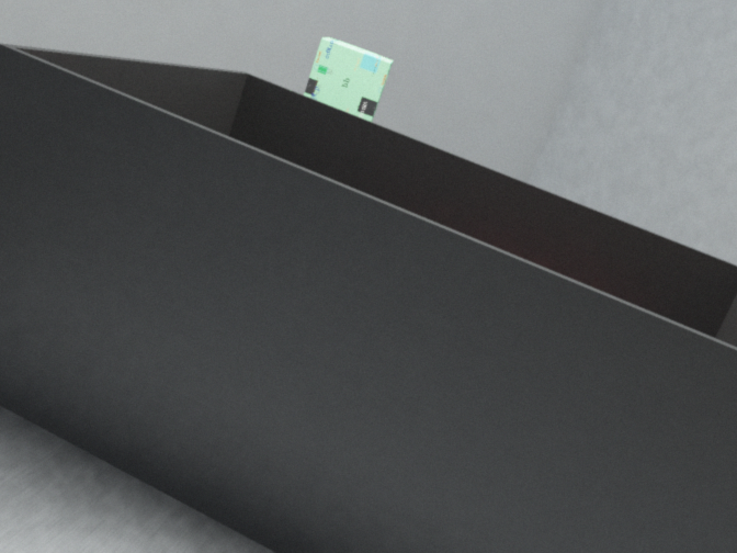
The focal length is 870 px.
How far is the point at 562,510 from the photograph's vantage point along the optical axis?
0.36 metres

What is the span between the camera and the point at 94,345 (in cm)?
41.4

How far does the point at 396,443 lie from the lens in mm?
374

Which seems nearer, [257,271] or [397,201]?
[257,271]

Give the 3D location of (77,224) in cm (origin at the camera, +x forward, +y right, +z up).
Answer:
(40.6, -13.5, 2.4)

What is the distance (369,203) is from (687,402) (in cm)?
14.7

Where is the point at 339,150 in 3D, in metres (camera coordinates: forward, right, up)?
(0.628, -0.021, 0.090)

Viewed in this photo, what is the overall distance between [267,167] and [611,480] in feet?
0.62

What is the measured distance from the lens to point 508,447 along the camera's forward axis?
0.36 meters

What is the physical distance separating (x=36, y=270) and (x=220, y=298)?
98 millimetres

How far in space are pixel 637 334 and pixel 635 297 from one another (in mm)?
257

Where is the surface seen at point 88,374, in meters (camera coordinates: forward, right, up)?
(0.418, -0.134, -0.047)

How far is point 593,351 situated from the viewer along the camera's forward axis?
1.122ft

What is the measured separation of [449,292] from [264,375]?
0.306 ft

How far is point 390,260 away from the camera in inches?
14.23

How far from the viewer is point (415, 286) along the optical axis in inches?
14.18

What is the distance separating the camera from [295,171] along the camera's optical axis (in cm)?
36.8

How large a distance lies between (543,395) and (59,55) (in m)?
0.29

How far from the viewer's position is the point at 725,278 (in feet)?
1.85
